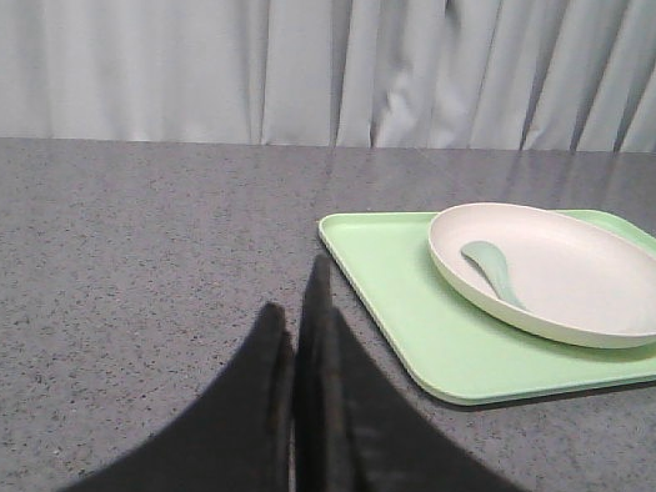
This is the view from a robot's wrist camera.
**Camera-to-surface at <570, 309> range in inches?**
21.3

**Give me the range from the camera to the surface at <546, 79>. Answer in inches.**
36.3

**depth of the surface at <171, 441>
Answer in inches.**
2.7

